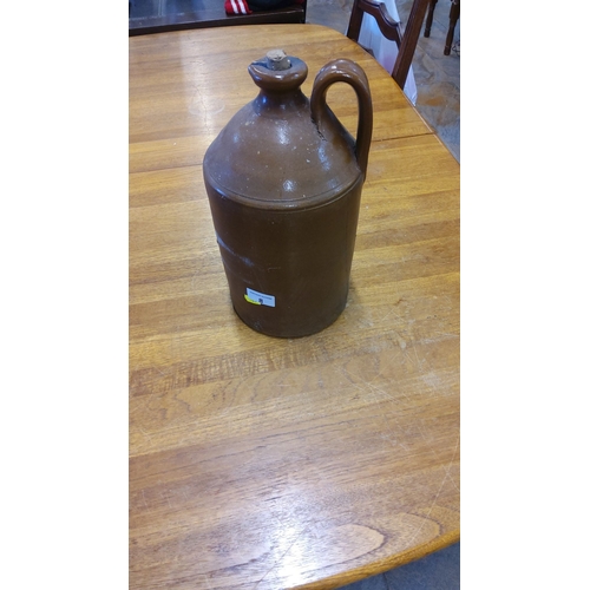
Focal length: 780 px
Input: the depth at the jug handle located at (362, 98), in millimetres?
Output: 925
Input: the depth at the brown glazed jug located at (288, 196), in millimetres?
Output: 913
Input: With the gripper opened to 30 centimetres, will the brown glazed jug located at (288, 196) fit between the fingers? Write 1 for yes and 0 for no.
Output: 1
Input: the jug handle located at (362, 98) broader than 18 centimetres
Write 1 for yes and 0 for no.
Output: 0
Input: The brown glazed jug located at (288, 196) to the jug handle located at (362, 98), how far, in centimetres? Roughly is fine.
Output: 15
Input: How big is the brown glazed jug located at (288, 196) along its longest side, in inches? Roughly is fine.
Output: 13
